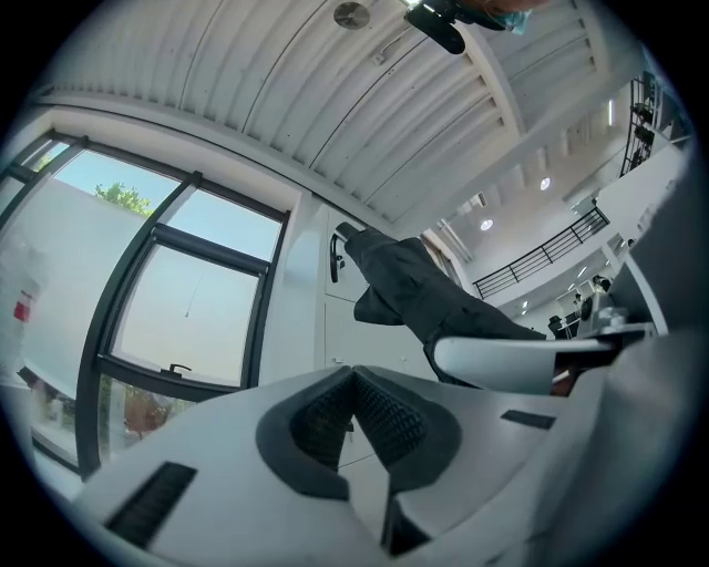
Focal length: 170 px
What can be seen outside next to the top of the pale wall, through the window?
Green leaves are visible just above the top of the pale wall.
distance camera the point at (320, 147)
Approx. 126 centimeters.
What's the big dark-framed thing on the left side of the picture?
a window
From this vantage point, how far off is the point located at (425, 292)?
Approx. 14 centimeters.
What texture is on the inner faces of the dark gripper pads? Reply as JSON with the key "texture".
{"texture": "grid of small raised bumps"}
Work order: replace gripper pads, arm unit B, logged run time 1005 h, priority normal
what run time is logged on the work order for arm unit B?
1005 h
